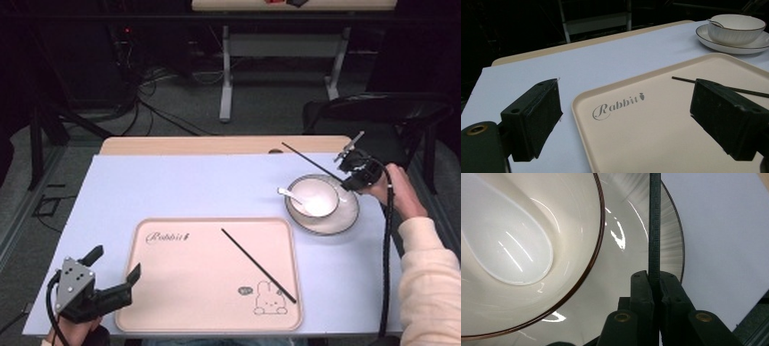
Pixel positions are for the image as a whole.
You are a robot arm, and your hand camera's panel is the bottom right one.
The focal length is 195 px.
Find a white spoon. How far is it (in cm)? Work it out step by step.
Pixel: (504, 245)
Edge pixels: (470, 247), (515, 202)
Span in pixels = sqrt((515 - 470)^2 + (247 - 202)^2) = 64 px
True span: about 3.8 cm
Distance from the camera = focal length * true span / span in pixels = 195 * 3.8 / 64 = 11.6 cm
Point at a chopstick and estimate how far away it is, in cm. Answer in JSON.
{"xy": [654, 222], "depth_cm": 8.6}
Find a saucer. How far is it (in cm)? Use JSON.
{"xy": [615, 270], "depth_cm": 16.1}
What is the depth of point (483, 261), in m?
0.121
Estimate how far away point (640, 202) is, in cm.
16.0
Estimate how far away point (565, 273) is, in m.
0.136
